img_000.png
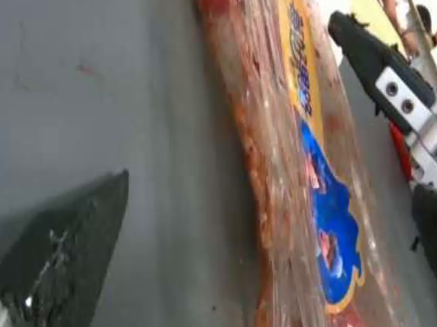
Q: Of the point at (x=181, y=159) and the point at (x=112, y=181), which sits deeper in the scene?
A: the point at (x=181, y=159)
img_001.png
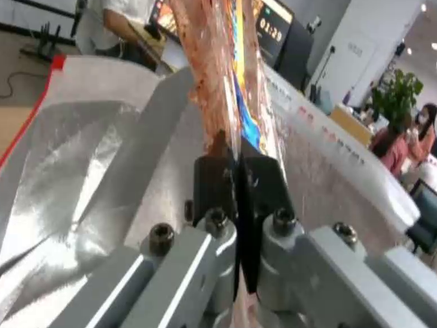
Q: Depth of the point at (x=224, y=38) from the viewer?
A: 13.1 cm
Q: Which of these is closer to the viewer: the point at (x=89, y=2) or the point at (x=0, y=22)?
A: the point at (x=89, y=2)
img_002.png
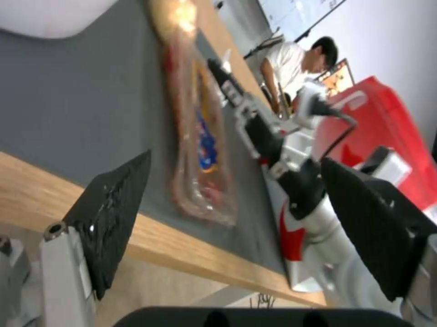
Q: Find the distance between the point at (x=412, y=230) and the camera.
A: 7.4 cm
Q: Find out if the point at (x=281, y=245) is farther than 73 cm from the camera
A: no
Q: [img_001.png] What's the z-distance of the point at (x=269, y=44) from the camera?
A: 138.2 cm
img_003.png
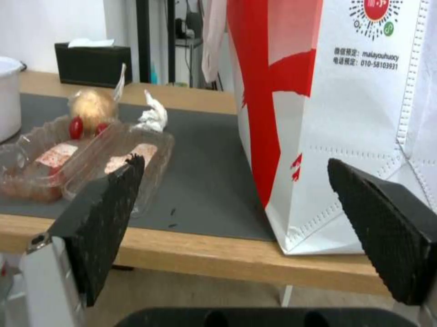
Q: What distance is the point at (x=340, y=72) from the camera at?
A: 20.2 cm
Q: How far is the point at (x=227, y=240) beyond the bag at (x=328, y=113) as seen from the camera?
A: 4.8 cm
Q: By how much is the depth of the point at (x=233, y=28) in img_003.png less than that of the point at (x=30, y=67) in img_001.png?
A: 199.9 cm
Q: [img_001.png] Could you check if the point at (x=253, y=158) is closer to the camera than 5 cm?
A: no
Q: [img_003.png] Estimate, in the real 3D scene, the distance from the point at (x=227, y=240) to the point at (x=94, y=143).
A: 26.5 cm
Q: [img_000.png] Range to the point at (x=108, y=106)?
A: 14.7 cm
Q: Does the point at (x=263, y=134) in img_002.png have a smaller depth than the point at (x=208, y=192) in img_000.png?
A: no
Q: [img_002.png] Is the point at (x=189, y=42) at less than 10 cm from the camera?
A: no
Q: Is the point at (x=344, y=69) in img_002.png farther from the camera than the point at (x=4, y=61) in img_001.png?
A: no
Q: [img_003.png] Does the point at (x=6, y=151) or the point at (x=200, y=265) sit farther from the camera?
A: the point at (x=6, y=151)
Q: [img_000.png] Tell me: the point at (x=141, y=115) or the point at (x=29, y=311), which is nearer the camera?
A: the point at (x=29, y=311)
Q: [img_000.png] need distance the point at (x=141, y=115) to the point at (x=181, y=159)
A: 2.2 cm
